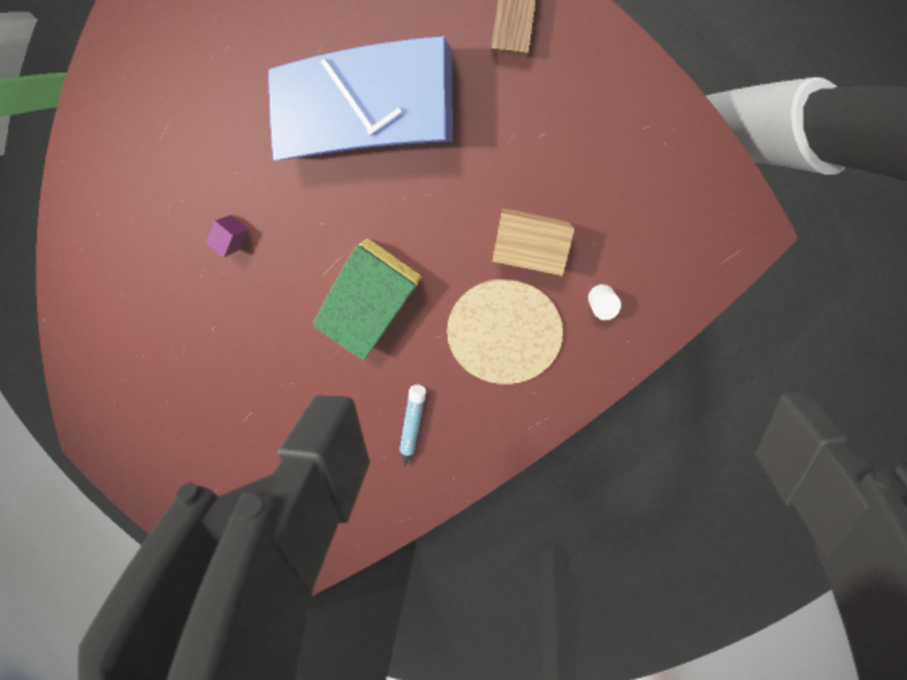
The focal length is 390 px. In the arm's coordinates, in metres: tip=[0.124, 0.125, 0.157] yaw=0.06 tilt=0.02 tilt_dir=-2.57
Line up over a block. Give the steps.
Block: at (532, 241)
Spot straight below the gripper: (535, 234)
Offset right in the image ≈ -0.002 m
Offset up in the image ≈ -0.006 m
Image right, in the arm's axes = (cos(yaw), sin(yaw)) = (cos(0.06), sin(0.06)) = (0.998, 0.060)
Image up, in the arm's axes = (-sin(yaw), cos(yaw)) = (-0.060, 0.998)
Move = offset right · image right + offset up · image up = -0.002 · (0.998, 0.060) + (-0.006) · (-0.060, 0.998) = (-0.002, -0.006) m
Target = tip + move = (0.124, 0.125) + (-0.002, -0.006) = (0.122, 0.119) m
Distance to move = √((-0.002)² + (-0.006)²) = 0.006 m
Already lined up (within 0.02 m)? 0.006 < 0.02, so yes
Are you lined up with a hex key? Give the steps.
Hex key: at (356, 105)
Spot straight below the gripper: (535, 234)
Offset right in the image ≈ -0.123 m
Offset up in the image ≈ 0.101 m
Image right, in the arm's axes = (cos(yaw), sin(yaw)) = (cos(0.06), sin(0.06)) = (0.998, 0.060)
Image up, in the arm's axes = (-sin(yaw), cos(yaw)) = (-0.060, 0.998)
Move = offset right · image right + offset up · image up = -0.123 · (0.998, 0.060) + 0.101 · (-0.060, 0.998) = (-0.129, 0.093) m
Target = tip + move = (0.124, 0.125) + (-0.129, 0.093) = (-0.005, 0.218) m
Distance to move = √((-0.129)² + 0.093²) = 0.159 m
Lined up (within 0.02 m)? 0.159 ≥ 0.02, so no
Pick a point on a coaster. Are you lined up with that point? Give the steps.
Coaster: at (505, 331)
Spot straight below the gripper: (535, 234)
Offset right in the image ≈ -0.023 m
Offset up in the image ≈ -0.093 m
Image right, in the arm's axes = (cos(yaw), sin(yaw)) = (cos(0.06), sin(0.06)) = (0.998, 0.060)
Image up, in the arm's axes = (-sin(yaw), cos(yaw)) = (-0.060, 0.998)
Move = offset right · image right + offset up · image up = -0.023 · (0.998, 0.060) + (-0.093) · (-0.060, 0.998) = (-0.017, -0.094) m
Target = tip + move = (0.124, 0.125) + (-0.017, -0.094) = (0.107, 0.031) m
Distance to move = √((-0.017)² + (-0.094)²) = 0.096 m
Lined up (within 0.02 m)? 0.096 ≥ 0.02, so no
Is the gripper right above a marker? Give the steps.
Marker: at (411, 422)
Spot straight below the gripper: (535, 234)
Offset right in the image ≈ -0.116 m
Offset up in the image ≈ -0.189 m
Image right, in the arm's axes = (cos(yaw), sin(yaw)) = (cos(0.06), sin(0.06)) = (0.998, 0.060)
Image up, in the arm's axes = (-sin(yaw), cos(yaw)) = (-0.060, 0.998)
Move = offset right · image right + offset up · image up = -0.116 · (0.998, 0.060) + (-0.189) · (-0.060, 0.998) = (-0.104, -0.196) m
Target = tip + move = (0.124, 0.125) + (-0.104, -0.196) = (0.020, -0.071) m
Distance to move = √((-0.104)² + (-0.196)²) = 0.222 m
Lined up (within 0.02 m)? 0.222 ≥ 0.02, so no
